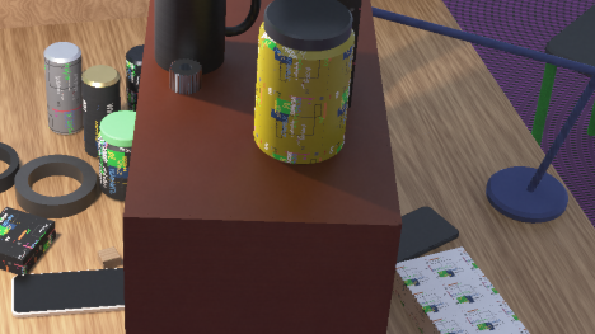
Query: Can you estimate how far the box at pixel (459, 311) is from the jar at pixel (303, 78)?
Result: Roughly 59.0 cm.
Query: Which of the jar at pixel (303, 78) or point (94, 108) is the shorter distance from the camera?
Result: The jar at pixel (303, 78).
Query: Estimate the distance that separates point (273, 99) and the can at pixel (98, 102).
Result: Roughly 70.6 cm.
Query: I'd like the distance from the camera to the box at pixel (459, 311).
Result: Roughly 162.7 cm.
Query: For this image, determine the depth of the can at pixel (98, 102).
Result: Roughly 181.5 cm.
